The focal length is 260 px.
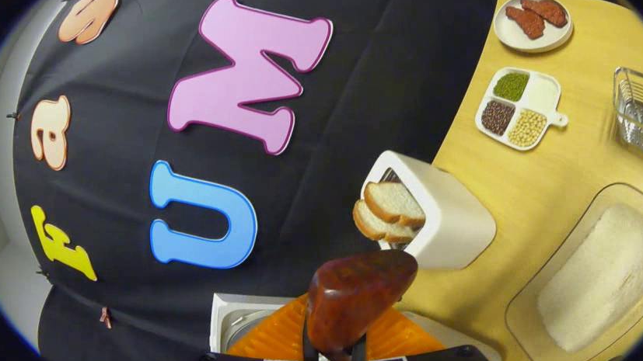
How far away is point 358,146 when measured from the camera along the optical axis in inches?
22.40

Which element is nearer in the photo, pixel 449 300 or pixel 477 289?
pixel 477 289

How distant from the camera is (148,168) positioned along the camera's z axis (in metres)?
0.49

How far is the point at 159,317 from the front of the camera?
22.25 inches

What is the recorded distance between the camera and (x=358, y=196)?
2.020 ft

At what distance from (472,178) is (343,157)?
291 millimetres

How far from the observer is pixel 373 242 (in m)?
0.67

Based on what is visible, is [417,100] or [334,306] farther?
[417,100]

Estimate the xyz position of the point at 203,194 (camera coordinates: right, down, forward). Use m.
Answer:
(-0.280, 0.037, 0.543)

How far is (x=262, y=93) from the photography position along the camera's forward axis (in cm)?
48.9

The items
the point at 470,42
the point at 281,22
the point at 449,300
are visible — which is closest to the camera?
the point at 449,300

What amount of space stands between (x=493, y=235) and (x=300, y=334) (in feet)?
1.21

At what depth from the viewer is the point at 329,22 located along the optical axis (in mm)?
446

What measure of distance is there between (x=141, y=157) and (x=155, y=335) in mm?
701

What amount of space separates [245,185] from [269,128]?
157mm

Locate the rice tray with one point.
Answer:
(598, 278)

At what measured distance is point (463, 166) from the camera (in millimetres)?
439

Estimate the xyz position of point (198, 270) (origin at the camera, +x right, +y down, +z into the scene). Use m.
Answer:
(-0.352, 0.288, 0.604)
